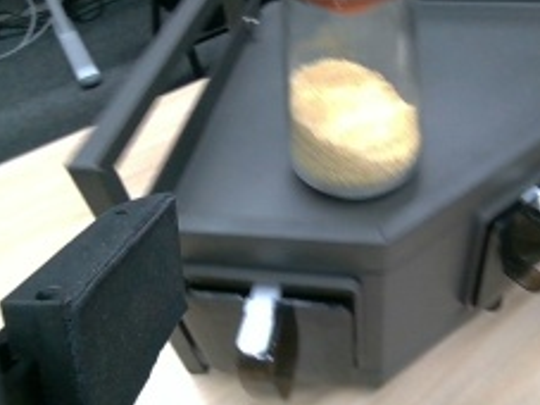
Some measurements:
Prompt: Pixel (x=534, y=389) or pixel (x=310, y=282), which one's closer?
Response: pixel (x=310, y=282)

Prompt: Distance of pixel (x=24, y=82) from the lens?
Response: about 224.9 cm

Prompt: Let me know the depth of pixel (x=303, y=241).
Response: about 19.9 cm

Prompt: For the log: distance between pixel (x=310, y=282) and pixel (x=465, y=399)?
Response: about 13.7 cm

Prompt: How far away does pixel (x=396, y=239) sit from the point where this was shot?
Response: about 18.9 cm

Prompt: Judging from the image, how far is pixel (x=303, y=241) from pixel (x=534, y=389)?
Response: about 18.1 cm

